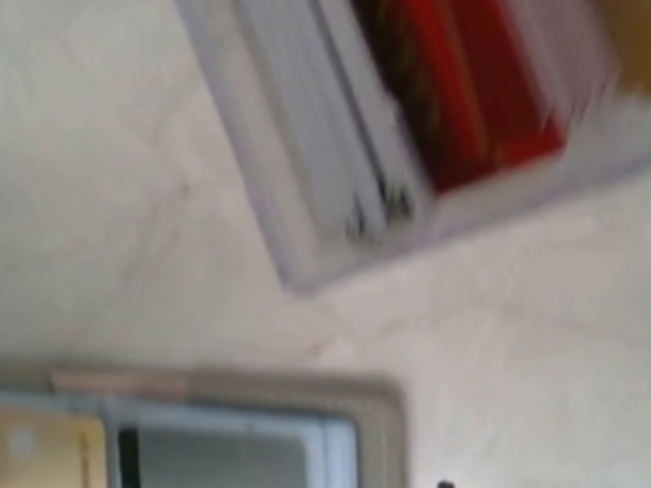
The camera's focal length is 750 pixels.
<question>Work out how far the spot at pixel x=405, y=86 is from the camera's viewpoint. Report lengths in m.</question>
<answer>0.137 meters</answer>
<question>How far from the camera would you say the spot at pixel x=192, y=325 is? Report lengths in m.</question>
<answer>0.204 meters</answer>
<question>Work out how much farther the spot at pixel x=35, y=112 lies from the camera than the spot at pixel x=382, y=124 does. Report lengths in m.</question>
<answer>0.089 meters</answer>
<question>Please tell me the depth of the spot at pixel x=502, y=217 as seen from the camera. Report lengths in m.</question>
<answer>0.174 meters</answer>
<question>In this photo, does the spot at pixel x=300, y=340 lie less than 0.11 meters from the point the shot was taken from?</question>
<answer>No</answer>
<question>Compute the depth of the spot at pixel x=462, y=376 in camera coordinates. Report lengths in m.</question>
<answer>0.182 meters</answer>
